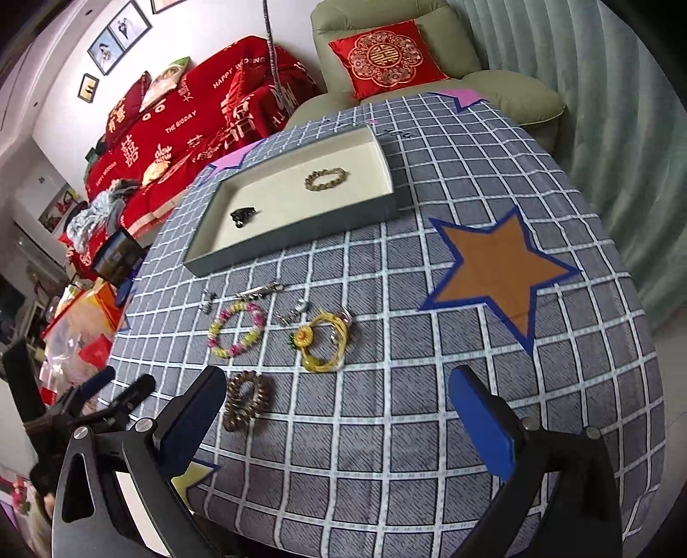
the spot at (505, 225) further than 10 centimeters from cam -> yes
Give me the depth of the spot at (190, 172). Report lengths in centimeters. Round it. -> Maybe 108 centimeters.
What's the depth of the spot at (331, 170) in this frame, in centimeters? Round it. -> The depth is 35 centimeters.
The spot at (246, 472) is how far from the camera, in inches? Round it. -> About 7 inches.
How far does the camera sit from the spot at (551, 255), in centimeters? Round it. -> Approximately 19 centimeters.
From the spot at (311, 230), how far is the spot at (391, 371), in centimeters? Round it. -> Around 17 centimeters, point to point.
